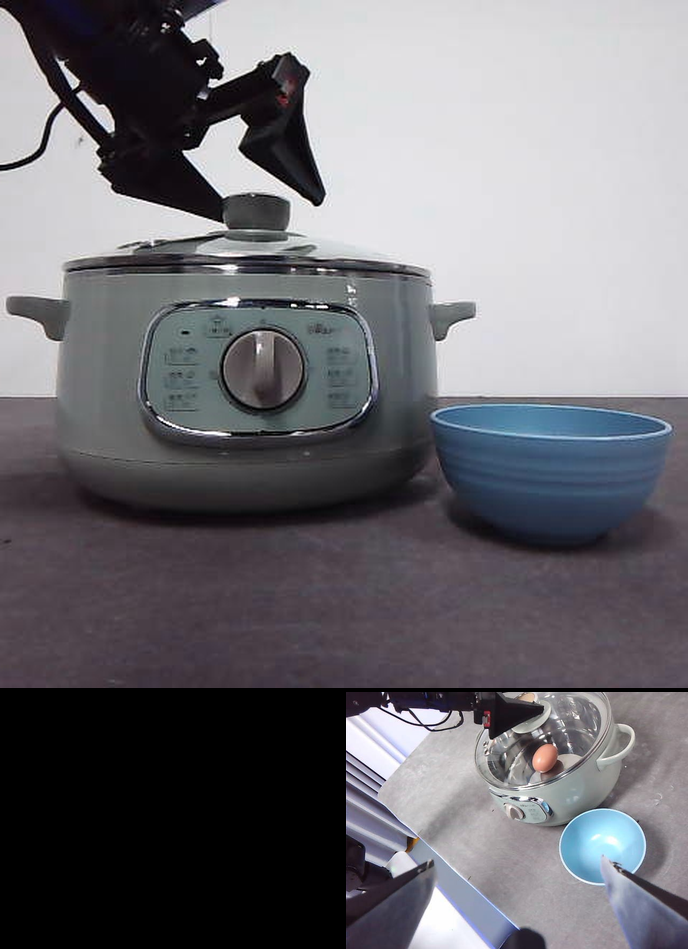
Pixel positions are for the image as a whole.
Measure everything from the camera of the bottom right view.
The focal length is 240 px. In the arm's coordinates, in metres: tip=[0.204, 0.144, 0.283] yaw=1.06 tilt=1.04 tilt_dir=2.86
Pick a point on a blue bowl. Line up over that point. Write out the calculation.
Blue bowl: pixel (602, 845)
Spot straight below the gripper: (590, 944)
Offset right in the image ≈ 0.045 m
Offset up in the image ≈ 0.140 m
Image right, in the arm's axes = (cos(yaw), sin(yaw)) = (cos(1.06), sin(1.06)) = (0.489, 0.872)
Image up, in the arm's axes = (-sin(yaw), cos(yaw)) = (-0.872, 0.489)
Move = offset right × image right + offset up × image up = 0.045 × (0.489, 0.872) + 0.140 × (-0.872, 0.489) = (-0.100, 0.108) m
Target = tip + move = (0.204, 0.144) + (-0.100, 0.108) = (0.104, 0.252) m
Length of the move = √((-0.100)² + 0.108²) = 0.147 m
Lined up before moving (within 0.02 m)? 0.147 ≥ 0.02, so no
